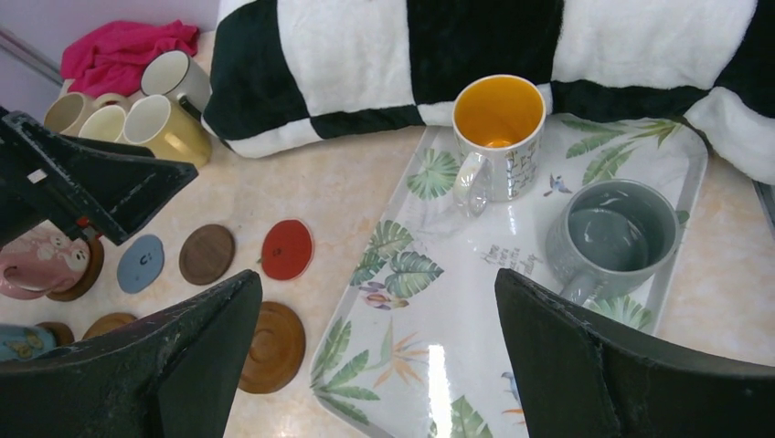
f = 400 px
Q: The red coaster at pixel x=286, y=250, left or right of the fingertips, and how much?
A: For the red coaster at pixel x=286, y=250: 13 cm to the left.
Q: which way to nudge the arm for the grey mug at pixel x=611, y=237, left or right
A: For the grey mug at pixel x=611, y=237, it's right.
Q: Say the depth of the grey mug at pixel x=611, y=237.
A: That's 41 cm.
